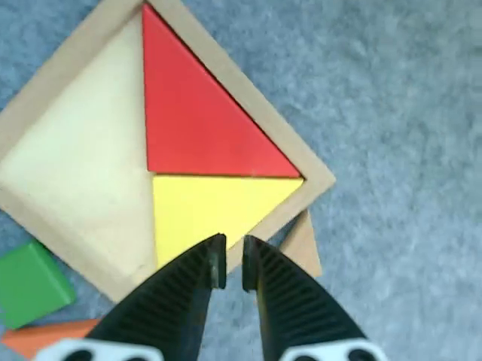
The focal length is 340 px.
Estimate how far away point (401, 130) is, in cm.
15.7
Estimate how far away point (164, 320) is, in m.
0.08
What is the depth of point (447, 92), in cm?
15.4
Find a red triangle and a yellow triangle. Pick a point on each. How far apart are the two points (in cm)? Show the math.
Red triangle: at (201, 133), depth: about 14.6 cm
Yellow triangle: at (196, 207), depth: about 15.2 cm
Difference across the image: about 3.2 cm
Depth difference = 15.2 - 14.6 = 0.6 cm
Distance = sqrt(difference across the image^2 + depth difference^2) = sqrt(3.2^2 + 0.6^2) = 3.3 cm
